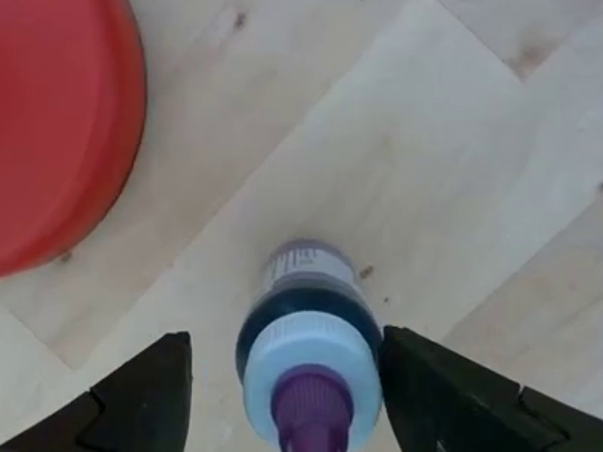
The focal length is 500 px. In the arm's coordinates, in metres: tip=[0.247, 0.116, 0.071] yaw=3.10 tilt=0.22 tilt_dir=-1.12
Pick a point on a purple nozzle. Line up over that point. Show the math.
Purple nozzle: at (312, 397)
Spot straight below the gripper: (281, 341)
Error right in the image ≈ 0.006 m
Error up in the image ≈ -0.005 m
Image right, in the arm's axes = (cos(yaw), sin(yaw)) = (cos(3.10), sin(3.10)) = (-0.999, 0.042)
Image up, in the arm's axes = (-sin(yaw), cos(yaw)) = (-0.042, -0.999)
Move = error right * image right + error up * image up = 0.006 * (-0.999, 0.042) + (-0.005) * (-0.042, -0.999) = (-0.006, 0.005) m
Target = tip + move = (0.247, 0.116) + (-0.006, 0.005) = (0.241, 0.121) m
Distance to move = sqrt((-0.006)^2 + 0.005^2) = 0.008 m
Lined up before the move (within 0.02 m)? 0.008 < 0.02, so yes
